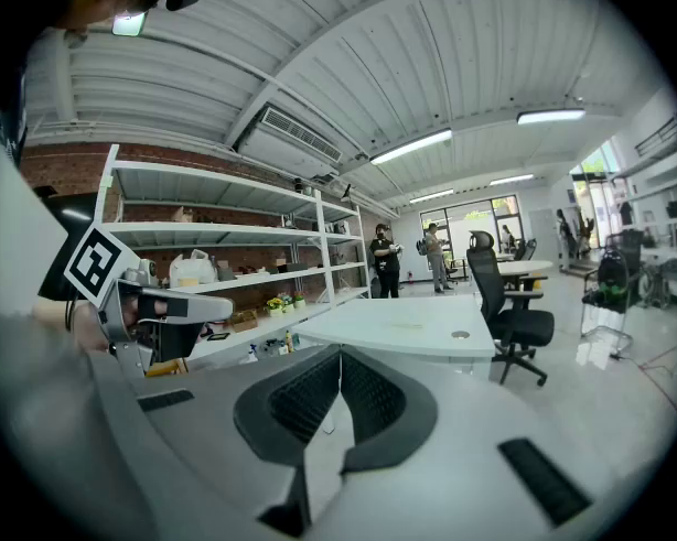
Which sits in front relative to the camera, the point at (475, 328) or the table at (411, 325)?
The point at (475, 328)
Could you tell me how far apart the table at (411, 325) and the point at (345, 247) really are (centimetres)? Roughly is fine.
Approximately 300 cm
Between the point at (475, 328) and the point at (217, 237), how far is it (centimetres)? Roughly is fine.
Approximately 185 cm
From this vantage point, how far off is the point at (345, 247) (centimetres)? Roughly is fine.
Approximately 352 cm
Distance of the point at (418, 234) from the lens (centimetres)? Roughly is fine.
Approximately 557 cm
